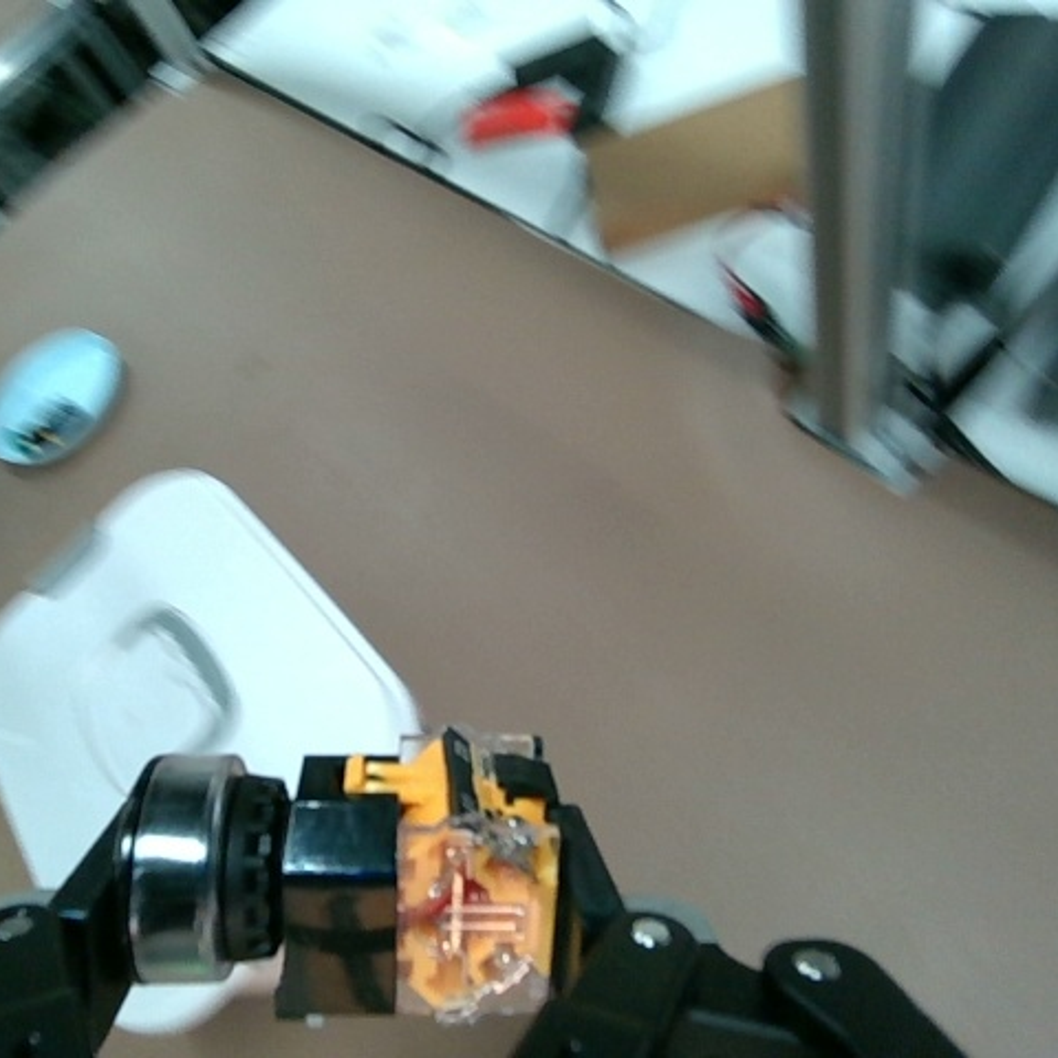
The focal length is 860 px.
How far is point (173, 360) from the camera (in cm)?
95.9
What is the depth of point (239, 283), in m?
0.983
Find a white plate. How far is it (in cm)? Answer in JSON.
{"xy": [54, 395], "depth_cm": 98.6}
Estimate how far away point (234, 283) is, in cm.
98.5
